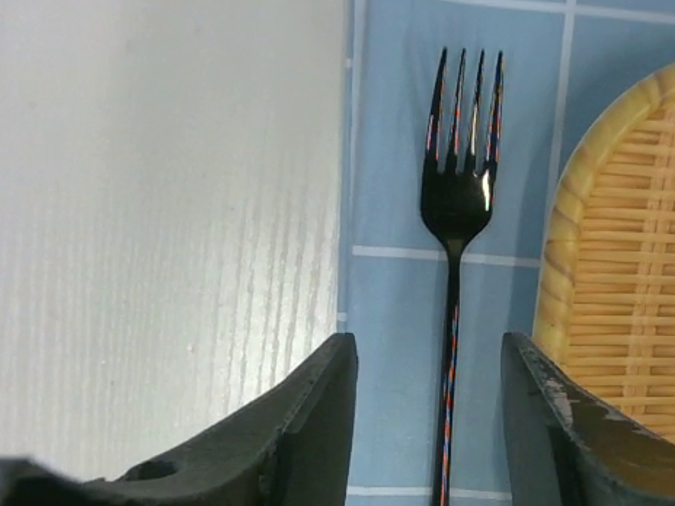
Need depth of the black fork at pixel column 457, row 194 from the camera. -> 20.0 cm
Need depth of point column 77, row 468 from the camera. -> 23.1 cm
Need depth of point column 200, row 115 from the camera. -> 21.3 cm
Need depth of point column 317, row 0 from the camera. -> 20.4 cm
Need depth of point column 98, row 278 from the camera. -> 22.3 cm
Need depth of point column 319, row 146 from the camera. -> 20.8 cm
